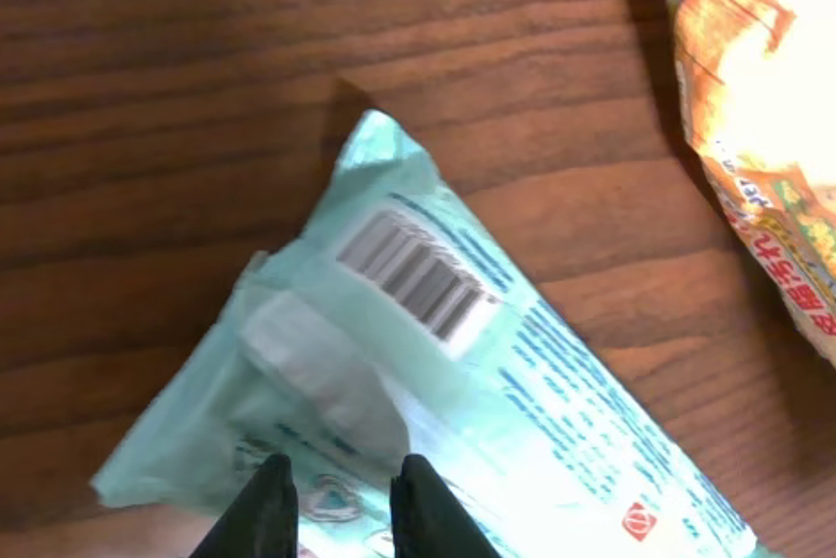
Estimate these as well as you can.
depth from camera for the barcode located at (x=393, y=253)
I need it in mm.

Approx. 101 mm

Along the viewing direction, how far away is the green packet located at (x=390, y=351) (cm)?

Approx. 9.6 cm

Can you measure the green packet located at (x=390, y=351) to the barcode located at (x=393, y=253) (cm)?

Approx. 1.7 cm

